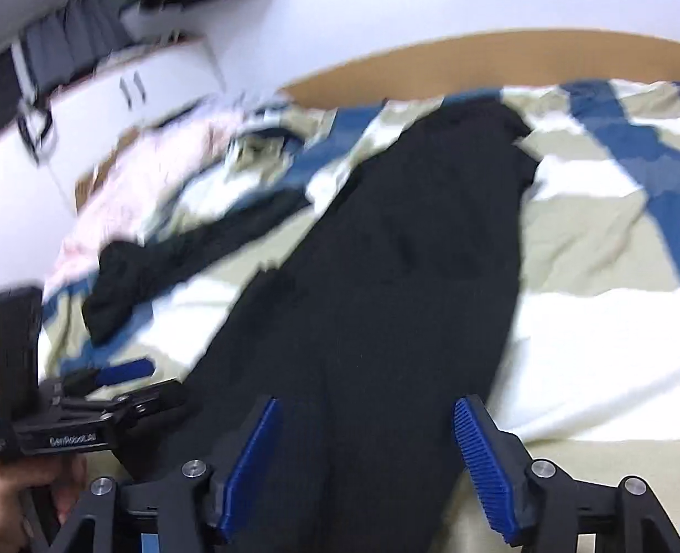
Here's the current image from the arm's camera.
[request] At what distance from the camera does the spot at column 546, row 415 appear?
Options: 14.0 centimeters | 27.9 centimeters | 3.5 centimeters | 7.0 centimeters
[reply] 14.0 centimeters
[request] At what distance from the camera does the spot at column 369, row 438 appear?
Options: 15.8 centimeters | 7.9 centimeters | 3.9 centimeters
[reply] 15.8 centimeters
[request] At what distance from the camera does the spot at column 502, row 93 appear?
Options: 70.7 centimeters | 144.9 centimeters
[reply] 70.7 centimeters
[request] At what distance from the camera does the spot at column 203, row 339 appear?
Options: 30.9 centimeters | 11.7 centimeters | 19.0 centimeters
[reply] 30.9 centimeters
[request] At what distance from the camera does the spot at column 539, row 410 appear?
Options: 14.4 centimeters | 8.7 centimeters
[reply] 14.4 centimeters
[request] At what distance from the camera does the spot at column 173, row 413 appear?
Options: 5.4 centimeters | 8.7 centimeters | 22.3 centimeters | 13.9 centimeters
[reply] 22.3 centimeters
